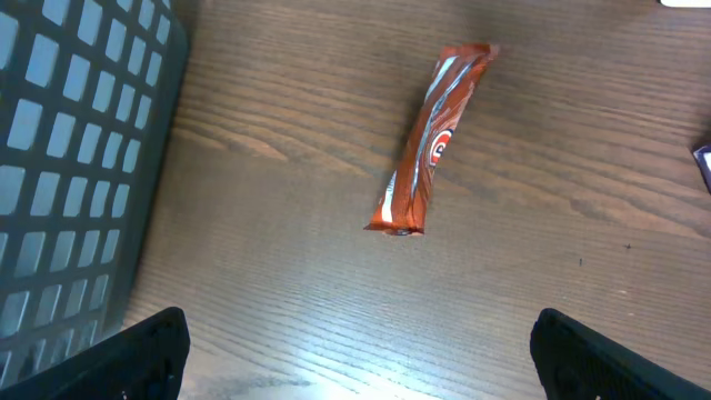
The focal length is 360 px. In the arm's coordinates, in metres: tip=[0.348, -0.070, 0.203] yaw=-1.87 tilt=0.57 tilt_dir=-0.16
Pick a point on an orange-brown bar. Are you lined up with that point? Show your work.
Orange-brown bar: pixel (398, 218)
Spot straight below the gripper: (378, 268)
Error right in the picture ~ 0.016 m
Error up in the picture ~ 0.040 m
Picture right, in the arm's axes = (cos(yaw), sin(yaw)) = (cos(-1.87), sin(-1.87)) = (-0.295, -0.956)
Picture up, in the arm's axes = (-sin(yaw), cos(yaw)) = (0.956, -0.295)
Move = error right * picture right + error up * picture up = 0.016 * (-0.295, -0.956) + 0.040 * (0.956, -0.295) = (0.034, -0.027) m
Goal = tip + move = (0.348, -0.070) + (0.034, -0.027) = (0.382, -0.097) m
Length of the move = sqrt(0.034**2 + (-0.027)**2) = 0.043 m
Lined up (within 0.02 m)? 0.043 >= 0.02, so no
